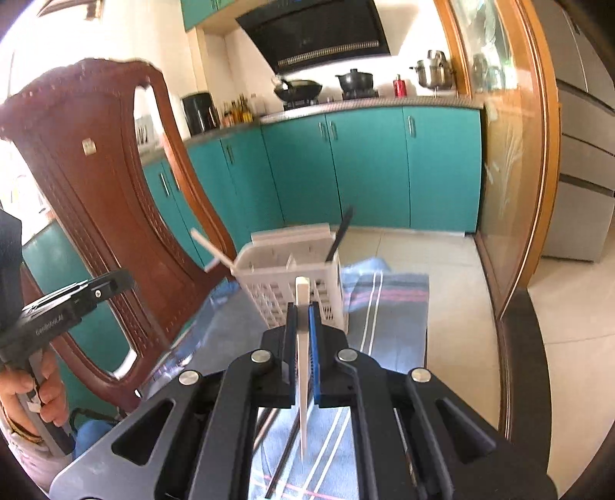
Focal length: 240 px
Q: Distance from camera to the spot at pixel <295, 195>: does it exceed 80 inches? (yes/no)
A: No
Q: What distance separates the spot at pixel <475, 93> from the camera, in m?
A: 0.854
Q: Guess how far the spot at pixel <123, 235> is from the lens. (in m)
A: 0.292
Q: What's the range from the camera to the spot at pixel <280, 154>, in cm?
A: 137.4
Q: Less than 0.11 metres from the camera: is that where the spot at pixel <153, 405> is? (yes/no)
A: Yes
